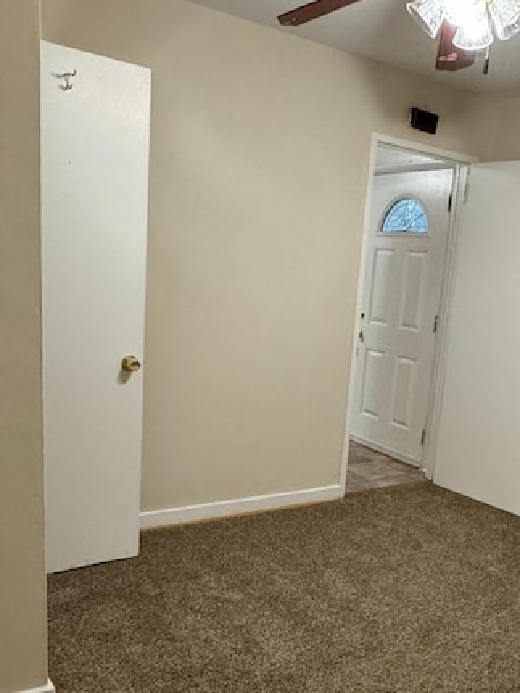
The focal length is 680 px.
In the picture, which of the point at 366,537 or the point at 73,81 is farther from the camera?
the point at 366,537

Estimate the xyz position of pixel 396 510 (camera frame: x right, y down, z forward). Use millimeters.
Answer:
(801, 960, 3818)

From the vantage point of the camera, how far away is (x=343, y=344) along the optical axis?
3919mm

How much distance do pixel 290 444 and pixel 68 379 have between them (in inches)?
54.6

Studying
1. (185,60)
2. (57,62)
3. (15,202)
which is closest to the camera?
(15,202)

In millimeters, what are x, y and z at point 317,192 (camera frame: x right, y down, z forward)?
(324, -794, 3715)

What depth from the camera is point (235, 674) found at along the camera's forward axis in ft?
7.21

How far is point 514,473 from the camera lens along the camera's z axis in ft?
12.4

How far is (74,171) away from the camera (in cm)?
282

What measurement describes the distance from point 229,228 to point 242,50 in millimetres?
807

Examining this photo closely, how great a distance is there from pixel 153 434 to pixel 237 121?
1.56m

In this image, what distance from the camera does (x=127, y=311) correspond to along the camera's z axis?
2.99 m

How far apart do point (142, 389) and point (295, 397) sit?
98cm

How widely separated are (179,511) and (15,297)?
6.29ft

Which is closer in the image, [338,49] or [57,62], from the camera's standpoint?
[57,62]

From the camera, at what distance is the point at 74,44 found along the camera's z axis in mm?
3087

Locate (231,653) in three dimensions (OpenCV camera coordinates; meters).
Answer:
(-0.10, 1.09, 2.32)

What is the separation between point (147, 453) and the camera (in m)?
3.40

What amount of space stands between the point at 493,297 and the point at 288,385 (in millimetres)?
1355

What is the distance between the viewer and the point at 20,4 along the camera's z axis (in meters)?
1.81

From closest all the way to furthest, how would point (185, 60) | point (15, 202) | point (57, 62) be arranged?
1. point (15, 202)
2. point (57, 62)
3. point (185, 60)

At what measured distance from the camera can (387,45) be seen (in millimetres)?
3466

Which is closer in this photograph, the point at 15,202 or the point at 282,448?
the point at 15,202
